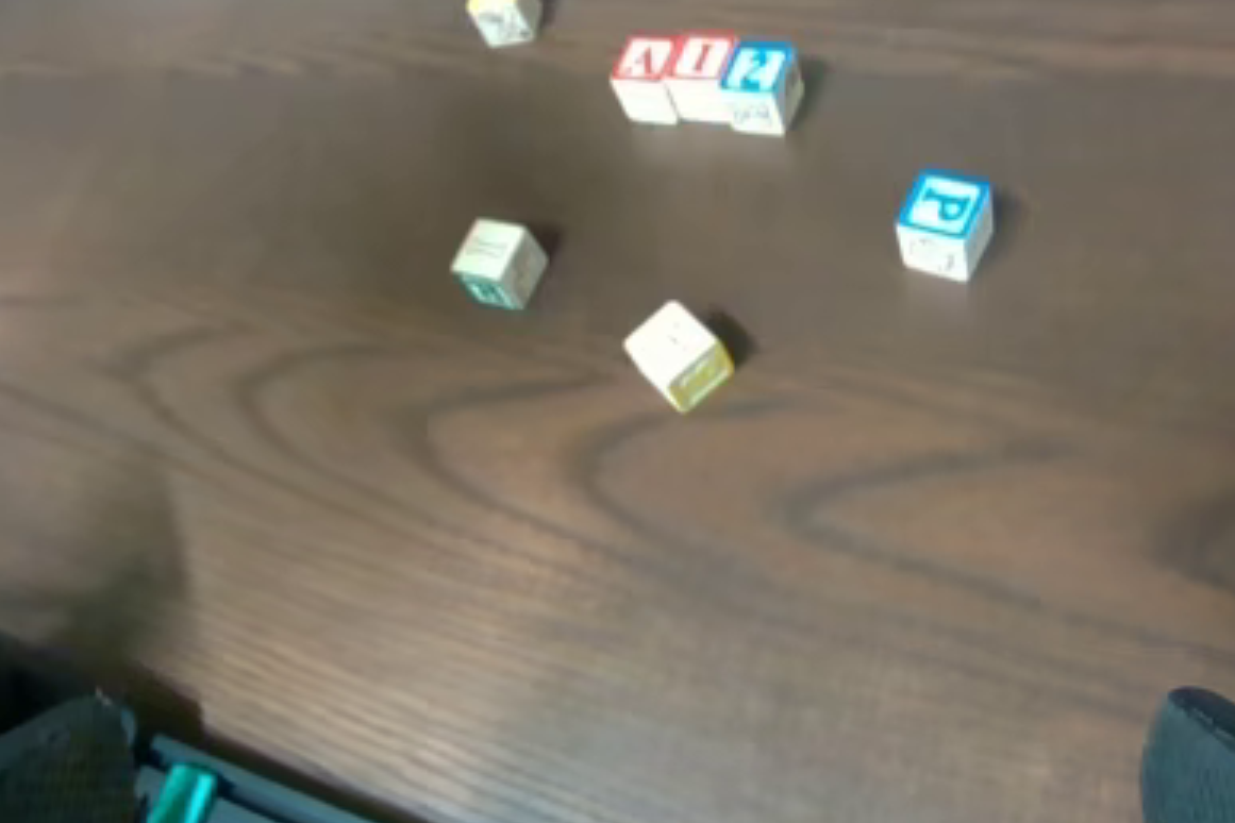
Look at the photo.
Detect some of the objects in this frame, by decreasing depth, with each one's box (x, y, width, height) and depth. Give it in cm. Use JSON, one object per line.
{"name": "small letter cube", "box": [613, 35, 67, 89], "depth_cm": 51.5}
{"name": "small letter cube", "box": [664, 32, 73, 92], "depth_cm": 50.1}
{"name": "small letter cube", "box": [453, 220, 93, 89], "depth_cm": 49.0}
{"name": "small letter cube", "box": [721, 41, 83, 96], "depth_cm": 48.5}
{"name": "small letter cube", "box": [625, 303, 109, 109], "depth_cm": 43.5}
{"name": "small letter cube", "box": [897, 169, 95, 112], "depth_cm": 41.7}

